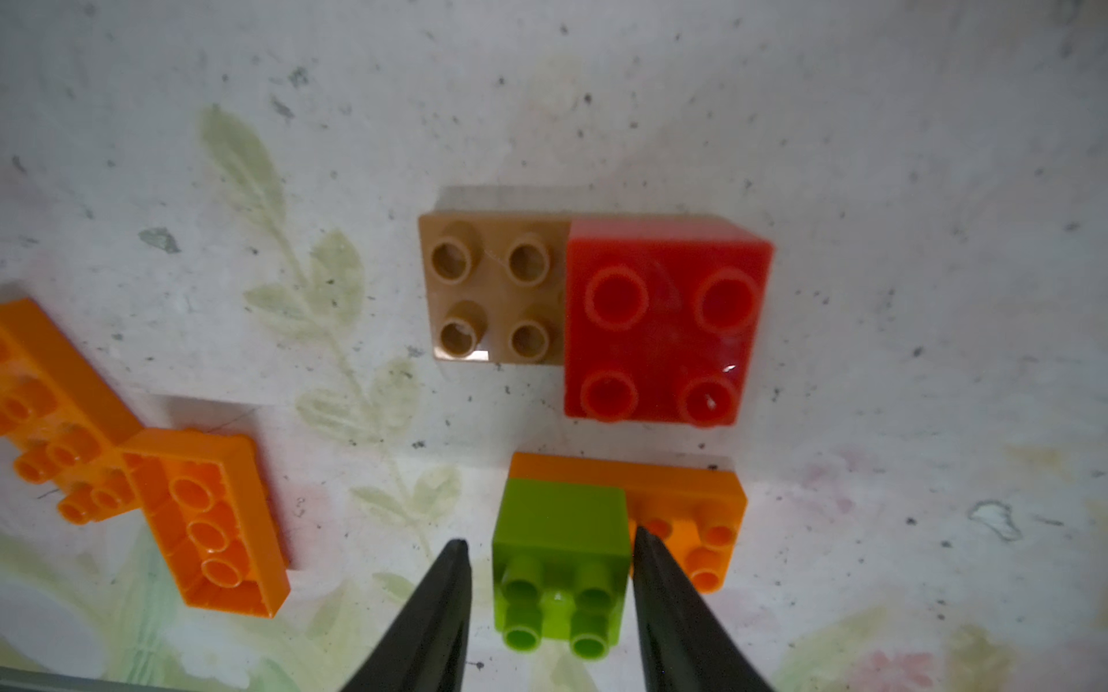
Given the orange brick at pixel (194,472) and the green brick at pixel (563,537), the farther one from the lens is the orange brick.
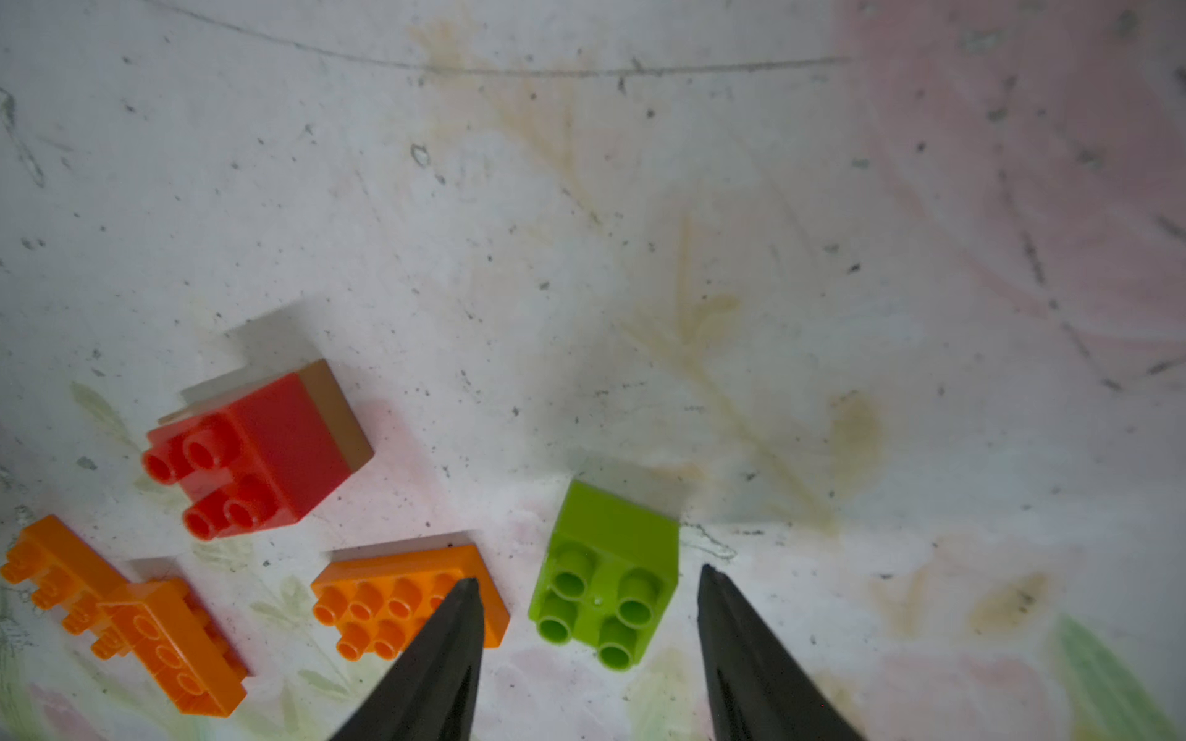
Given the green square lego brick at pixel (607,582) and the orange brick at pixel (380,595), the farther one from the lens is the orange brick.
